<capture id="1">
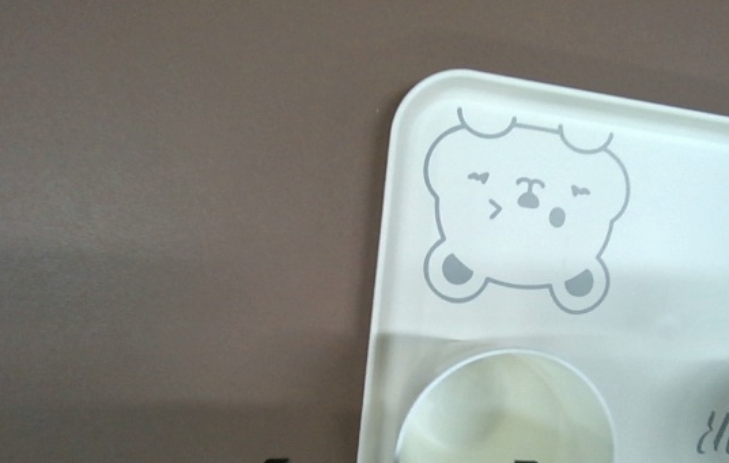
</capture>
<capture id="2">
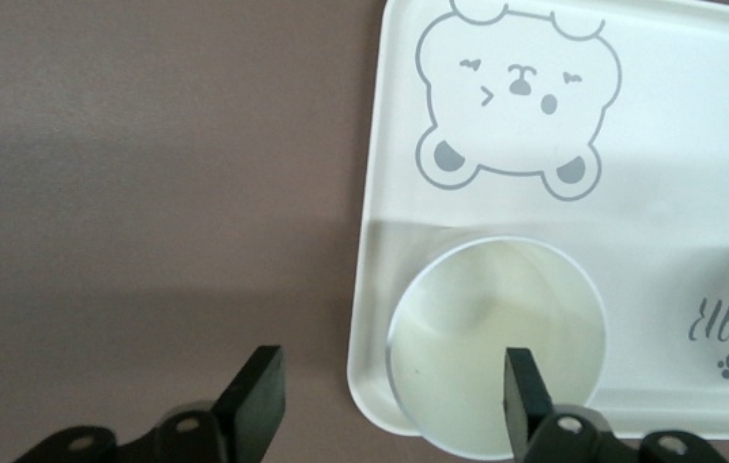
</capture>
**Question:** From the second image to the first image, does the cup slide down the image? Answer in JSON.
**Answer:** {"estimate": "yes"}

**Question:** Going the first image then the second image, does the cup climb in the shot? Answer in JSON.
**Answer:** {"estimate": "yes"}

